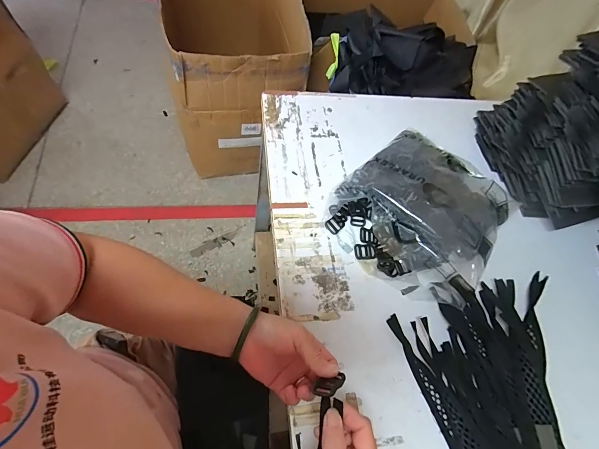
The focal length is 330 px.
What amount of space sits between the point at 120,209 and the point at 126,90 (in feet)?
2.033

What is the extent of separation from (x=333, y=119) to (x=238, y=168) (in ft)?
2.440

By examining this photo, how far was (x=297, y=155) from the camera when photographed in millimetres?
608

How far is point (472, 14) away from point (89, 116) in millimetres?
1577

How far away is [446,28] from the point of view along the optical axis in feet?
4.248

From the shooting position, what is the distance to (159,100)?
4.800 feet

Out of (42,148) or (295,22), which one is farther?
(295,22)

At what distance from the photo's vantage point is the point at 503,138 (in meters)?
0.620

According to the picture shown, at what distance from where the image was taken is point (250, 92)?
3.351 ft

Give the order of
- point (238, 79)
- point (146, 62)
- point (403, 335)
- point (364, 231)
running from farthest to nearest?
1. point (146, 62)
2. point (238, 79)
3. point (364, 231)
4. point (403, 335)

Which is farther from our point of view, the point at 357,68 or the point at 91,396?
the point at 357,68

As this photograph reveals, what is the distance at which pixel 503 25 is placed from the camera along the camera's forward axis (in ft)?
3.348

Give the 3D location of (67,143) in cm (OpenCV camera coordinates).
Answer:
(-95.3, -33.3, 134.5)

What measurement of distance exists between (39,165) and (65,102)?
31.0 centimetres

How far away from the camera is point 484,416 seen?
44.7 cm

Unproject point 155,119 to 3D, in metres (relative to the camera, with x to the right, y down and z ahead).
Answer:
(-0.637, -0.464, 1.447)

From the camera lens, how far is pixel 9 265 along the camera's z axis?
8.87 inches

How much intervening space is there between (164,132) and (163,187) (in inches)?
10.94

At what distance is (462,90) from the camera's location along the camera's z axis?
852mm

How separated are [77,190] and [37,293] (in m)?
1.239

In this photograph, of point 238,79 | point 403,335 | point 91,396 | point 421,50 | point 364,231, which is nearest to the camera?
point 91,396

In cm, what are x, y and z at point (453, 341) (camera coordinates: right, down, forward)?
(23.4, 17.8, 49.6)
